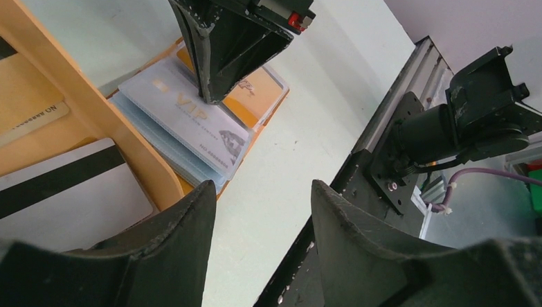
**Question:** I'd like to know the distance between point column 175, row 272 and point column 364, row 151. Answer in centimeters. Leave out the unit.
**Answer:** 29.5

**Question:** What distance separates point column 196, row 2 from the camera, in centimeters? Leave out the unit.
**Answer:** 14.0

**Question:** Let me know how far beyond point column 175, row 272 point column 36, row 48 sits along the viewing direction. Answer in centimeters. Leave out the unit.
**Answer:** 8.1

**Question:** At what distance from the camera does point column 158, row 90 appear, in centimeters? Leave out the unit.
**Answer:** 20.6

